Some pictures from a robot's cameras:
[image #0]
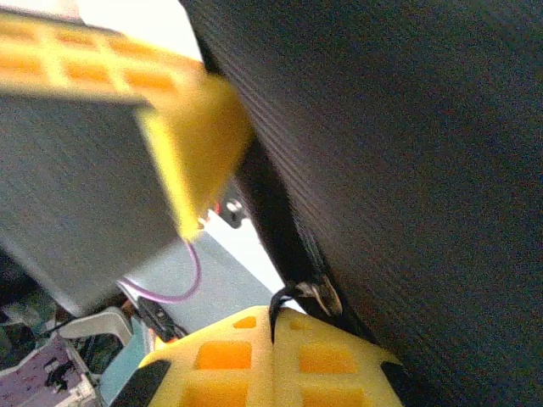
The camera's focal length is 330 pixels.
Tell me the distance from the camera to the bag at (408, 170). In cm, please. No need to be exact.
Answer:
Somewhere near 6 cm.
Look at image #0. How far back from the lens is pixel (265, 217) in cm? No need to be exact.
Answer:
Its depth is about 9 cm.
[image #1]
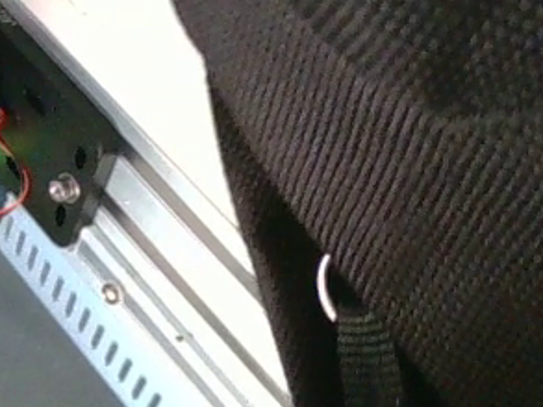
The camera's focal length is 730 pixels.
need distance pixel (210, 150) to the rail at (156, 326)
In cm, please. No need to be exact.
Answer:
Best guess: 9 cm.
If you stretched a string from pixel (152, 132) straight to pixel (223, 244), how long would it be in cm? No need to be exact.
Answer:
About 5 cm.
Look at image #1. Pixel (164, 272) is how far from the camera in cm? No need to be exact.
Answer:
That's 31 cm.
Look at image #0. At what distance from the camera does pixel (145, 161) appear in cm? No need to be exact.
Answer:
Estimated at 6 cm.
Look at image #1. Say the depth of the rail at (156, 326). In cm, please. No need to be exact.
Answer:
The depth is 32 cm.
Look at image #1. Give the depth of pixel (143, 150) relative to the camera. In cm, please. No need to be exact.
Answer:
30 cm or so.
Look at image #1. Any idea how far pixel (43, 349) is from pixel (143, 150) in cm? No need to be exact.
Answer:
About 15 cm.
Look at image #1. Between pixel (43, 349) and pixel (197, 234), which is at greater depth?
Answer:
Pixel (43, 349).
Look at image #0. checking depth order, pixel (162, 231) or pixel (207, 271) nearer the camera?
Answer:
That's pixel (162, 231).
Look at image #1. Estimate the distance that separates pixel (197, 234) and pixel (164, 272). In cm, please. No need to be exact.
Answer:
roughly 3 cm
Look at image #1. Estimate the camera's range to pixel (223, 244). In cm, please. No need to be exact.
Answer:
Roughly 28 cm.
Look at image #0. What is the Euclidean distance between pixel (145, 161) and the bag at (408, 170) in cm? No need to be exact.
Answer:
I get 5 cm.
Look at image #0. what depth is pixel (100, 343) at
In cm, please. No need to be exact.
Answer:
It's roughly 312 cm from the lens.
